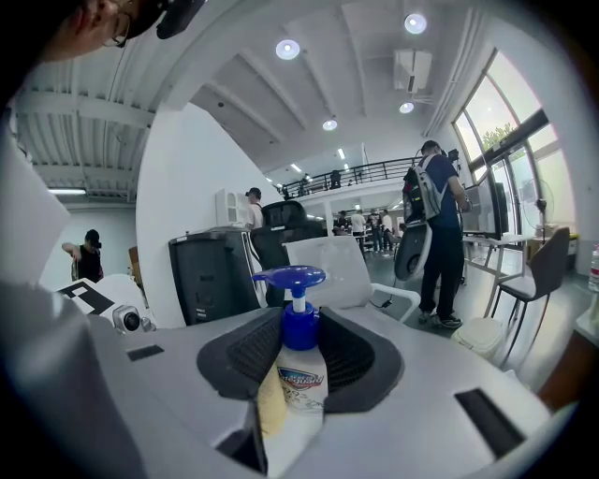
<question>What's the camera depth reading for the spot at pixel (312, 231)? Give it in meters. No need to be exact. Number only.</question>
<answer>0.9</answer>
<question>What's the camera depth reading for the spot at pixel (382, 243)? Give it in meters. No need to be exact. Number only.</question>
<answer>4.7</answer>
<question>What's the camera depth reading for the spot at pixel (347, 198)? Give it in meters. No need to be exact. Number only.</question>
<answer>5.3</answer>
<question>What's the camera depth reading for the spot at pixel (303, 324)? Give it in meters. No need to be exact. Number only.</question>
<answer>0.1</answer>
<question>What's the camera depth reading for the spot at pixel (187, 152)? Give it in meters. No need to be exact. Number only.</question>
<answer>1.7</answer>
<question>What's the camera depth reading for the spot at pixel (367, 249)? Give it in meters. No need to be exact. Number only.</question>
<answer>5.3</answer>
